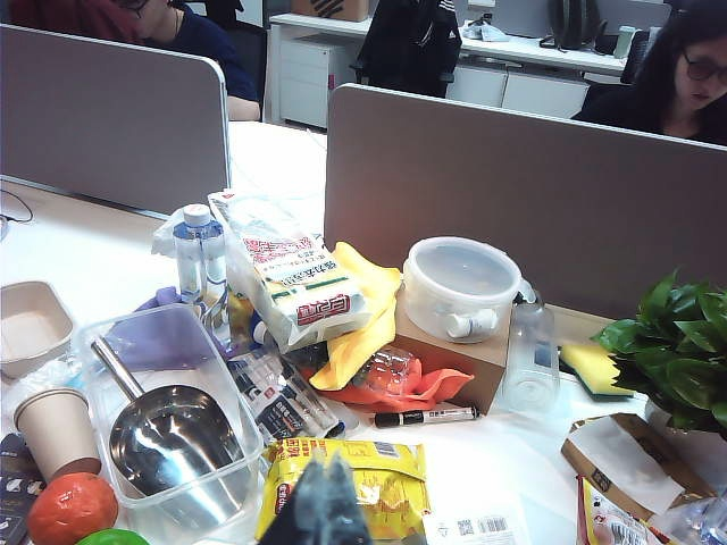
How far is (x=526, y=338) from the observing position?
2.489ft

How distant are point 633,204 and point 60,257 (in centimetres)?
97.5

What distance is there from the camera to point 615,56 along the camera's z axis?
3.69 m

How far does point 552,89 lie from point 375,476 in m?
3.52

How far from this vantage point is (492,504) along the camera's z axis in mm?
564

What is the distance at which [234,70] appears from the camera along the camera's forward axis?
1.70m

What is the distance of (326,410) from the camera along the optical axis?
667 mm

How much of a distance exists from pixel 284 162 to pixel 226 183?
0.48 meters

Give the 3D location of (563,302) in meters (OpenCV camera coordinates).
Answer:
(0.329, 0.054, 0.879)

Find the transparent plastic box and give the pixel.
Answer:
[223,392]

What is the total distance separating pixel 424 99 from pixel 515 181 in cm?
18.8

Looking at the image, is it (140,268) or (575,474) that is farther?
(140,268)

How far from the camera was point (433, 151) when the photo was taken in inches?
32.39

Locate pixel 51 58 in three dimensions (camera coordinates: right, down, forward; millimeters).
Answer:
(-592, -396, 963)

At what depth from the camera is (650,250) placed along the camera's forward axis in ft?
2.59

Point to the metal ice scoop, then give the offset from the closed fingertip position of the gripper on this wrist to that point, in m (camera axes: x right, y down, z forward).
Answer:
(159, 437), offset (-0.230, 0.152, 0.493)

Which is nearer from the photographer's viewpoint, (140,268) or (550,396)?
(550,396)

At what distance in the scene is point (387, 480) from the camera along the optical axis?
55.7 cm
